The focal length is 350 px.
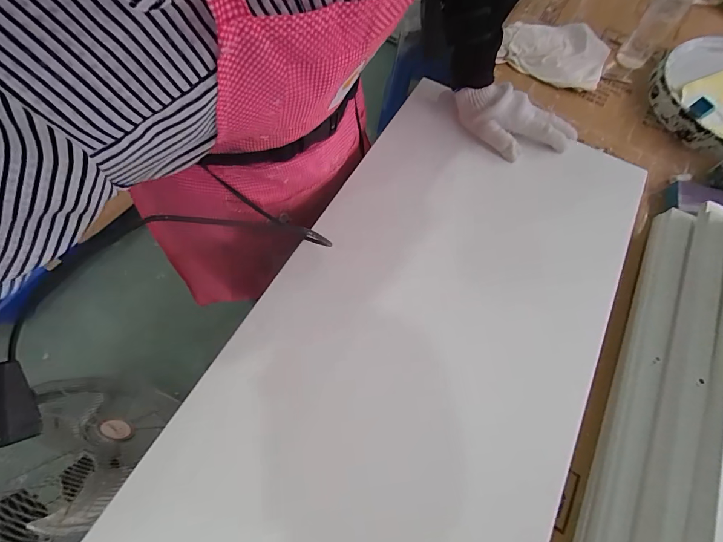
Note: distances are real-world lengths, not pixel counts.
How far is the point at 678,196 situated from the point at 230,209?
0.633 m

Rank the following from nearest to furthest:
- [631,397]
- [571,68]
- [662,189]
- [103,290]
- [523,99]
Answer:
[631,397]
[523,99]
[662,189]
[571,68]
[103,290]

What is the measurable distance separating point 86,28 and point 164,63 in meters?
0.033

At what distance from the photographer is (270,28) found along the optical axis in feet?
0.630

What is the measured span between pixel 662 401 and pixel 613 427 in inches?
2.33

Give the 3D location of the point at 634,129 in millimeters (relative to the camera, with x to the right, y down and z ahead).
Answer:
(460, -240, 592)

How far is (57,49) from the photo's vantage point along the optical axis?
0.514 ft

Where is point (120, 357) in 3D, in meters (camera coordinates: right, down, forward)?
(-0.755, 0.269, 1.091)

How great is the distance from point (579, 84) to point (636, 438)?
22.51 inches

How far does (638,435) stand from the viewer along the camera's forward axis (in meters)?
0.372

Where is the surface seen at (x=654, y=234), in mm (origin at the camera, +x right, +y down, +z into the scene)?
(415, -52, 496)

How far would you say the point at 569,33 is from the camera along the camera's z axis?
64.1 cm

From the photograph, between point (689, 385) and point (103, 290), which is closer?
point (689, 385)

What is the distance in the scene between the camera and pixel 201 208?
1.377 ft

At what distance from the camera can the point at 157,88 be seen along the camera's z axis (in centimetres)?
18.5

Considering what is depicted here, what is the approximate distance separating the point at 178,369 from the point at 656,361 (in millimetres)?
1207

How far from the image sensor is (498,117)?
0.460 m

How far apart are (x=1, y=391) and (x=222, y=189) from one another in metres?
0.268

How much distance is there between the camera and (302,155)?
1.314ft

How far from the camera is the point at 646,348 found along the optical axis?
0.416 m

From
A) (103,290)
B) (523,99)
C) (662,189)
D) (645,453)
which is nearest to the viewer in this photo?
(645,453)

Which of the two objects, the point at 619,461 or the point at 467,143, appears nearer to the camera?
the point at 619,461

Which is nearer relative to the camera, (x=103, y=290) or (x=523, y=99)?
(x=523, y=99)
